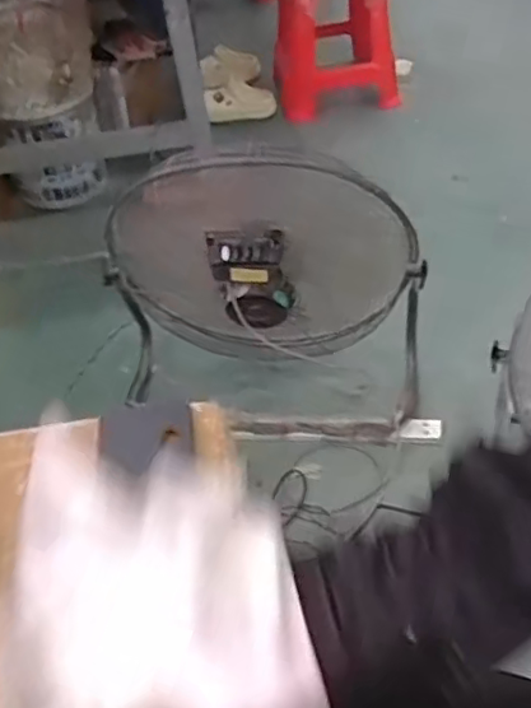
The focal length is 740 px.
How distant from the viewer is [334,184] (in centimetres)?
112.8

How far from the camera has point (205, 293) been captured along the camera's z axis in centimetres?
136.7

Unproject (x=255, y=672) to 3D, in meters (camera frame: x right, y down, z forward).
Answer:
(-0.004, 0.130, 0.309)

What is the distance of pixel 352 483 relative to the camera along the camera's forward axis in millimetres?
1356

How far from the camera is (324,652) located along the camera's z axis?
314 mm

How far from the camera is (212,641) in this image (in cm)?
30.7

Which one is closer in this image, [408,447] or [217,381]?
[408,447]

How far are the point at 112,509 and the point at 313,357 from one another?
1106 millimetres

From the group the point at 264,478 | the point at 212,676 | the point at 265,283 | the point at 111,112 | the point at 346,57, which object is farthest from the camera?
the point at 346,57

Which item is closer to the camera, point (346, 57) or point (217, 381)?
point (217, 381)

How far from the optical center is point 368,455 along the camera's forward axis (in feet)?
4.553

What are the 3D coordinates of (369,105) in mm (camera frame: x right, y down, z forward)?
(318, -759, 2207)

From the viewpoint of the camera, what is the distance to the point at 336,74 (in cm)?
218.3

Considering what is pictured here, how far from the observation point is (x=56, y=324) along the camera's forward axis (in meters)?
1.853

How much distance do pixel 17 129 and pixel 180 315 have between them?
0.719 metres

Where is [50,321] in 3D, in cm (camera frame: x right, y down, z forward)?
(-53.4, -8.2, 184.9)

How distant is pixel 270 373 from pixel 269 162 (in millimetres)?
556

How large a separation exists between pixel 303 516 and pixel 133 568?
103.0 centimetres

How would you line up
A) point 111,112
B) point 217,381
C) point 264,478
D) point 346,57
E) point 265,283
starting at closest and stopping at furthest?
point 265,283 < point 264,478 < point 217,381 < point 111,112 < point 346,57

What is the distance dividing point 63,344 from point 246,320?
0.718 metres

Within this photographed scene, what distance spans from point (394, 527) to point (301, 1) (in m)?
1.524

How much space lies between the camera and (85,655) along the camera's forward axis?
308 mm

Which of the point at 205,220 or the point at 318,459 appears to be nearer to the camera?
the point at 205,220
